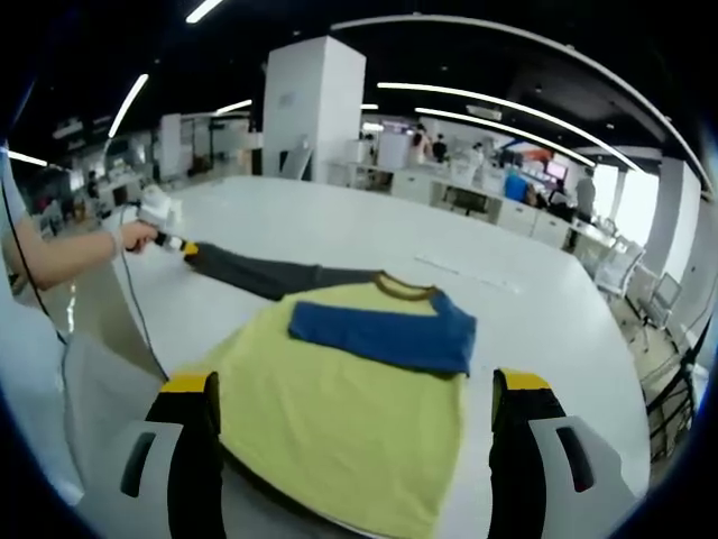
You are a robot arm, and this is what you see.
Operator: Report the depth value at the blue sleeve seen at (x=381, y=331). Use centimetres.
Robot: approx. 37.2 cm
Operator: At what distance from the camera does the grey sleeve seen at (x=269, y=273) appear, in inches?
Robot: approx. 19.5 in
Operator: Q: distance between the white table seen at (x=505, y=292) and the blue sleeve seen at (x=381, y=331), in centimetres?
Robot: approx. 35.5 cm
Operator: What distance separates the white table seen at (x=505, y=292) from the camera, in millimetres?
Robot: approx. 502 mm
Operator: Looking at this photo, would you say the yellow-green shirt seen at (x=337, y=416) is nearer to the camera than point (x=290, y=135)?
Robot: yes
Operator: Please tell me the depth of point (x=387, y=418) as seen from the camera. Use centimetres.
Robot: approx. 24.4 cm
